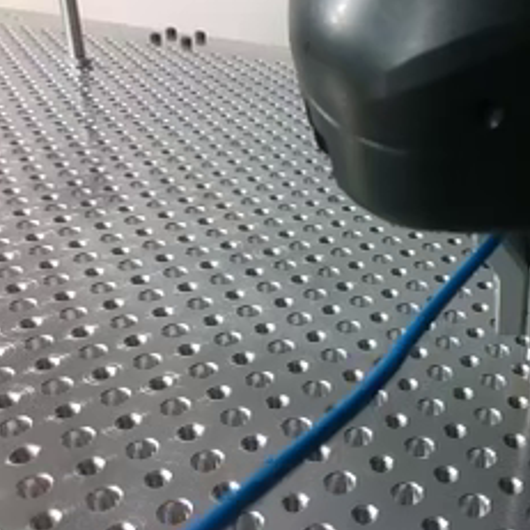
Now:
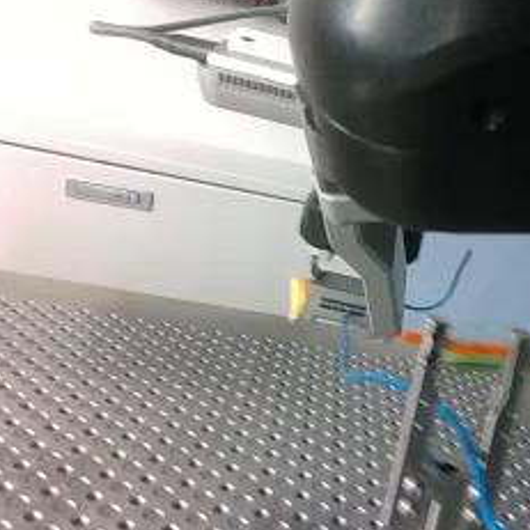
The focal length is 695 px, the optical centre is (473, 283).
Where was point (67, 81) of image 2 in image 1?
out of view
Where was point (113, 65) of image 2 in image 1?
out of view
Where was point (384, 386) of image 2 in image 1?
out of view
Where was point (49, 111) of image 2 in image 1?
out of view
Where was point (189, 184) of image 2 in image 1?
out of view
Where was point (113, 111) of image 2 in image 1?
out of view
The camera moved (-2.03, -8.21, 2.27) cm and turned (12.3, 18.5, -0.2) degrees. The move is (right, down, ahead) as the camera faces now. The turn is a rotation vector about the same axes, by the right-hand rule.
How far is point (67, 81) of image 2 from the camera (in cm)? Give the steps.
Match in image 1: out of view, so can't triangulate
Depth by eye ≈ 112.9 cm
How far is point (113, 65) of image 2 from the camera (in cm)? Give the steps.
Match in image 1: out of view, so can't triangulate
Depth by eye ≈ 114.2 cm
